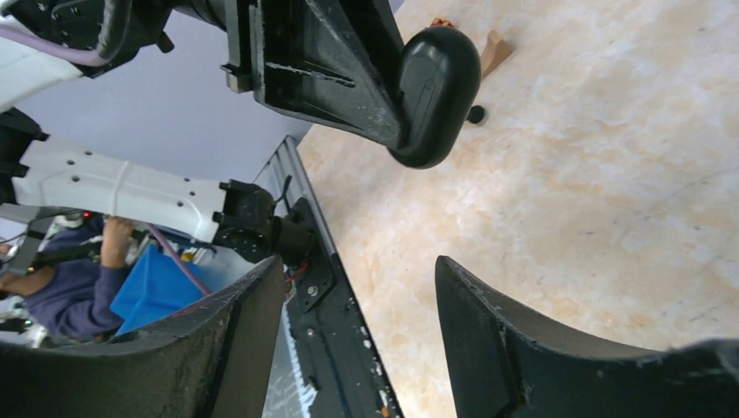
Does point (x=569, y=59) or point (x=474, y=299) sit farther from the camera?
[1] point (x=474, y=299)
[2] point (x=569, y=59)
=> 2
Compute the depth of point (x=222, y=388) in camera coordinates.
[1] 2.5 centimetres
[2] 8.3 centimetres
[3] 4.6 centimetres
[4] 1.4 centimetres
=> 2
Which one is farther, camera-wise: point (x=252, y=242) or point (x=715, y=144)?
[1] point (x=252, y=242)
[2] point (x=715, y=144)
=> 1
Estimate the camera's range to point (x=496, y=342).
[1] 2.9 centimetres
[2] 8.1 centimetres
[3] 1.8 centimetres
[4] 4.9 centimetres
=> 2
Point (x=127, y=70) is how far from the camera?
[1] 28.6 centimetres
[2] 132.2 centimetres
[3] 61.5 centimetres
[4] 284.3 centimetres
=> 3
